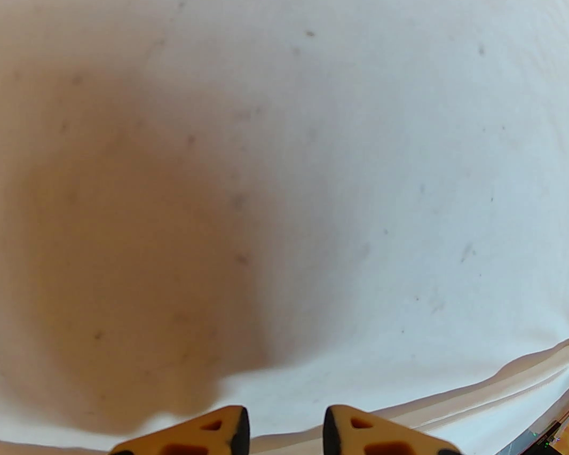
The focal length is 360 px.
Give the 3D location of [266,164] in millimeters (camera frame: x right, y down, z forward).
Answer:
(-4, -15, 85)

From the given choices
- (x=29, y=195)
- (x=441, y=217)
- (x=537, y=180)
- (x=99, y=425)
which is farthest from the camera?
(x=537, y=180)

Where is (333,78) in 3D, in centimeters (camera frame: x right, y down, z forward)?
(1.3, -3.8, 8.6)

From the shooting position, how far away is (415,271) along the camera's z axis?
0.382 feet

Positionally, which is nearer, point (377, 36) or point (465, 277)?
point (377, 36)

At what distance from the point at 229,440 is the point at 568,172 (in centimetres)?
22.1

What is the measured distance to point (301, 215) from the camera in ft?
0.30

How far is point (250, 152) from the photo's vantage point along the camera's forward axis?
83mm

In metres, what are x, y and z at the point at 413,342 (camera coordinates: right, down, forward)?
(0.050, 0.044, 0.128)

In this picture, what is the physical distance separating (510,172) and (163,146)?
0.441 feet

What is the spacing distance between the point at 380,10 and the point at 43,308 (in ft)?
0.40

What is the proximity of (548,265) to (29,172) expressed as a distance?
0.814ft

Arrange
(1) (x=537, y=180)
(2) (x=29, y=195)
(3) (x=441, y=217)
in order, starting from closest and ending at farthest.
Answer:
(2) (x=29, y=195) < (3) (x=441, y=217) < (1) (x=537, y=180)

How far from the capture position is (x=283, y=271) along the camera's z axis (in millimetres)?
95

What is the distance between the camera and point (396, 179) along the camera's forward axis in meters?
0.10

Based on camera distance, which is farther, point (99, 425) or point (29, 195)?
point (99, 425)

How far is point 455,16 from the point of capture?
0.10 metres

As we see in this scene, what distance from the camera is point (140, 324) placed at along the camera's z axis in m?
0.08

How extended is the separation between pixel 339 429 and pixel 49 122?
0.10 meters

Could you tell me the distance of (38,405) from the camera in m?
0.07

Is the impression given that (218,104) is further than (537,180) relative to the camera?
No

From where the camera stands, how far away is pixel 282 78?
0.265ft

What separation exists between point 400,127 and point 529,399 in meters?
0.29
